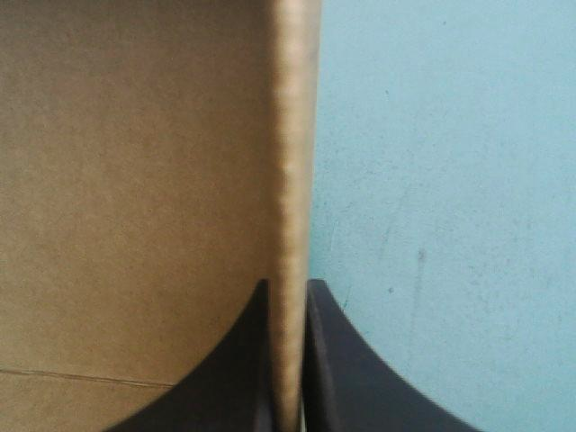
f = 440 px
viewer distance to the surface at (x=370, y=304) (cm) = 35.4
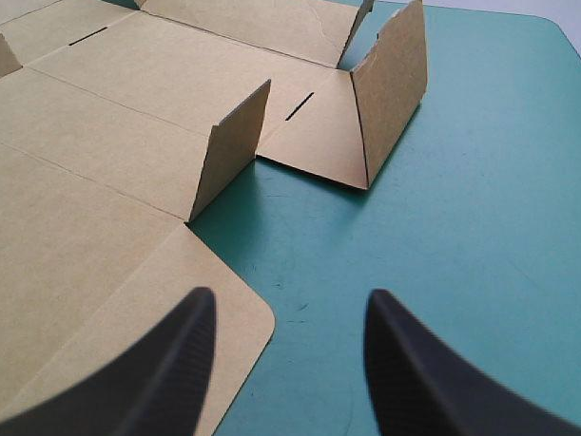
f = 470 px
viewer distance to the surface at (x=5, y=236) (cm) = 32.0
